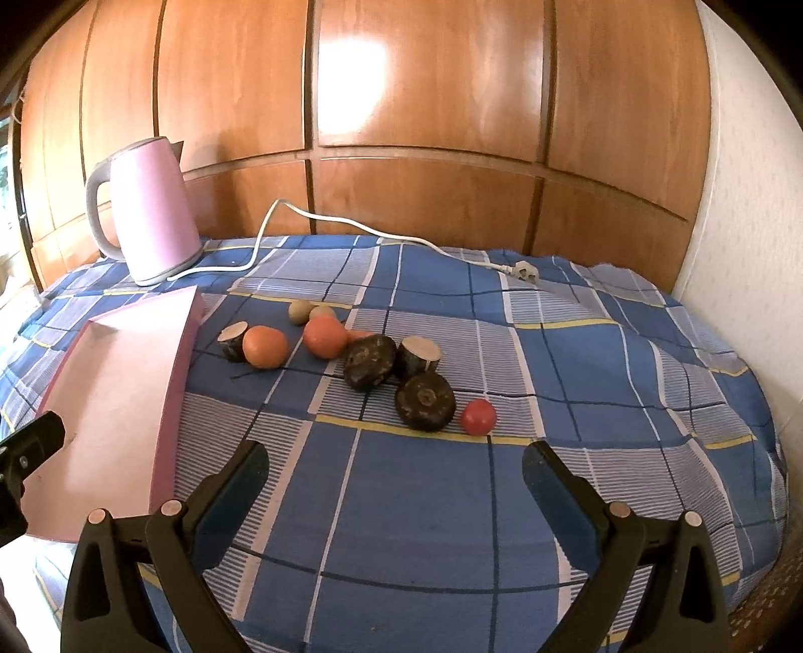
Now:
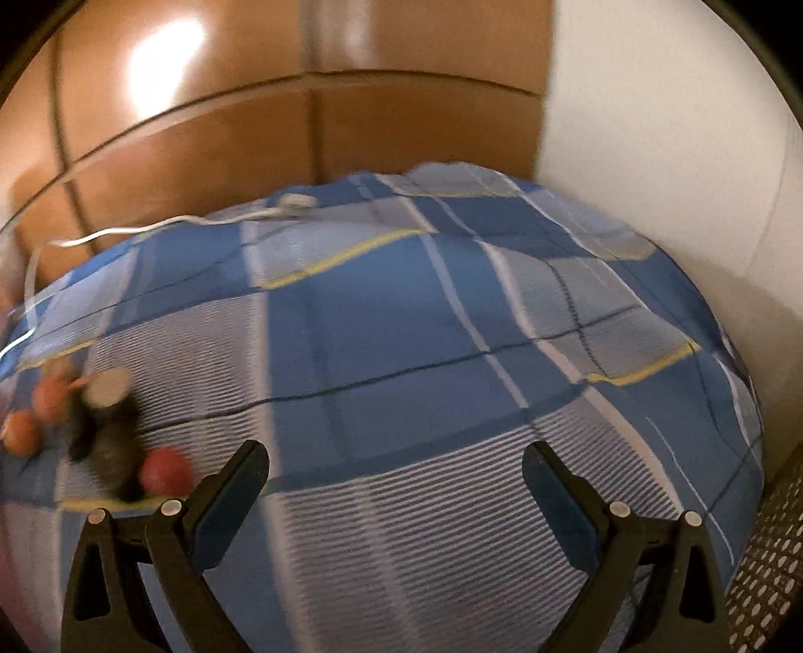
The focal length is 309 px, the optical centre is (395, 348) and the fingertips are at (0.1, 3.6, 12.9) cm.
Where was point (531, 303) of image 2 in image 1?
[668, 386]
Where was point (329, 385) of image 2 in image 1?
[566, 398]
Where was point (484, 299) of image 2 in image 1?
[644, 377]
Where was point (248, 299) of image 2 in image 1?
[506, 329]
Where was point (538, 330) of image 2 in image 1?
[669, 403]
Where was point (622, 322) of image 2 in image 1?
[714, 411]
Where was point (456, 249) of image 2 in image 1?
[635, 341]
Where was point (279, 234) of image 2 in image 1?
[524, 292]
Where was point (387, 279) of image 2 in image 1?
[595, 347]
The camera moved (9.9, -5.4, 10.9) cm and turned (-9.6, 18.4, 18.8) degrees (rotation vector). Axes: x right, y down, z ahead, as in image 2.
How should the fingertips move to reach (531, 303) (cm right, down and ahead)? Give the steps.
In image 1: (668, 386)
Lens distortion: too large to triangulate
Depth by eye ≈ 18.8 cm
Right of the camera ≈ 8.9 cm
Down from the camera ≈ -3.0 cm
From the fingertips = (right, down, depth) - fingertips = (8.9, -3.0, 18.8) - (0.1, 3.6, 12.9) = (8.8, -6.6, 5.9) cm
Between the fingers? no
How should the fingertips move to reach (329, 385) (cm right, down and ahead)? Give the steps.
In image 1: (566, 398)
Lens distortion: too large to triangulate
Depth by eye ≈ 15.6 cm
Right of the camera = (x - centre x) · depth / focal length = (329 - 395) · 15.6 / 309 = -3.3 cm
Down from the camera = (y - centre y) · depth / focal length = (385 - 348) · 15.6 / 309 = 1.9 cm
From the fingertips = (right, down, depth) - fingertips = (-3.3, 1.9, 15.6) - (0.1, 3.6, 12.9) = (-3.4, -1.7, 2.7) cm
Between the fingers? no
